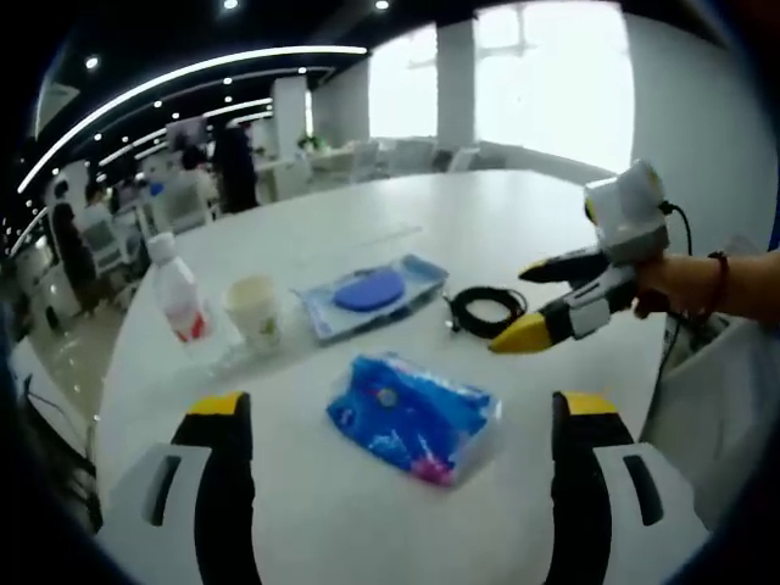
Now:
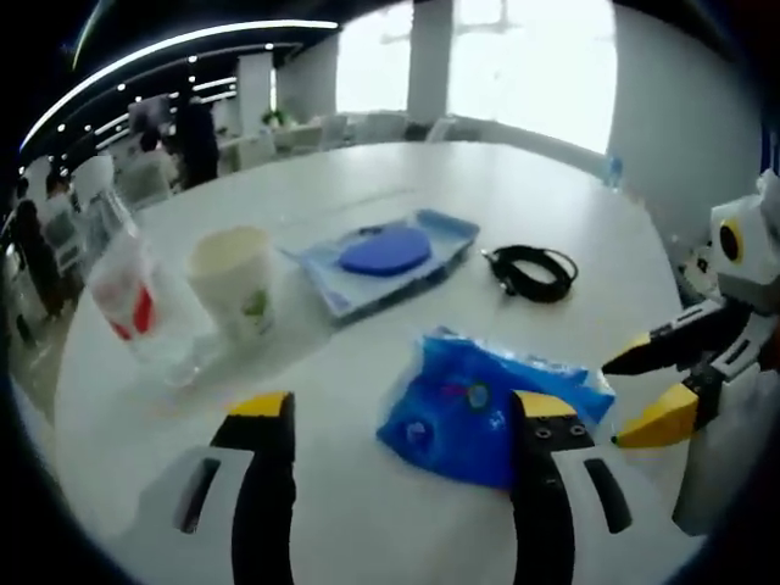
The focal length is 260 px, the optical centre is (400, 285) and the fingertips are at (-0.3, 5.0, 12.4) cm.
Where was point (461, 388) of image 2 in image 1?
[378, 392]
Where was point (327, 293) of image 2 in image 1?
[318, 322]
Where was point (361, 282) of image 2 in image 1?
[345, 315]
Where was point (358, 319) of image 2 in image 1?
[338, 341]
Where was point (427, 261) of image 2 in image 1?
[396, 301]
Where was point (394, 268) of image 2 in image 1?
[368, 306]
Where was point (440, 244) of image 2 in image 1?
[414, 286]
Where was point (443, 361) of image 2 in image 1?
[366, 373]
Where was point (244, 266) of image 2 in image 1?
[261, 302]
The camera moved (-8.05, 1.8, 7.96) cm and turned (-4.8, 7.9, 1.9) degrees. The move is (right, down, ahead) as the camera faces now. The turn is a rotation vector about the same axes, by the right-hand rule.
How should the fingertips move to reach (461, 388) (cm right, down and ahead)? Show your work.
Same point in image 1: (378, 392)
Lens distortion: small
With the camera's turn undone = (378, 392) rotated by (4.8, -7.9, -1.9) degrees = (346, 370)
Shift in x = 346 - 461 = -115 px
Pixels from centre = 346 - 400 = -54 px
Depth = (focal length * move right - pixels from centre * move ahead) / shift = (260 * (-8.05) - (-54) * 7.96) / (-115) = (-2093 - (-429.84)) / (-115) = -1663.16 / (-115) = 14.5 cm
Right of the camera ~ 3.7 cm
Down from the camera ~ 6.2 cm
Offset = (right, down, depth) - fingertips = (3.7, 6.2, 14.5) - (-0.3, 5.0, 12.4) = (4.0, 1.2, 2.1) cm
Between the fingers? no
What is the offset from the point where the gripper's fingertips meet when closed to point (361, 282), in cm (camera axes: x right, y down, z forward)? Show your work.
Same point in image 1: (345, 315)
Lens distortion: small
With the camera's turn undone = (345, 315) rotated by (4.8, -7.9, -1.9) degrees = (307, 296)
Shift in x = 307 - 361 = -54 px
Pixels from centre = 307 - 400 = -93 px
Depth = (focal length * move right - pixels from centre * move ahead) / shift = (260 * (-8.05) - (-93) * 7.96) / (-54) = (-2093 - (-740.28)) / (-54) = -1352.72 / (-54) = 25.1 cm
Right of the camera = (x - centre x) * depth / focal length = (361 - 400) * 25.1 / 260 = -3.8 cm
Down from the camera = (y - centre y) * depth / focal length = (282 - 285) * 25.1 / 260 = -0.3 cm
Offset = (right, down, depth) - fingertips = (-3.8, -0.3, 25.1) - (-0.3, 5.0, 12.4) = (-3.5, -5.3, 12.7) cm
Between the fingers? no
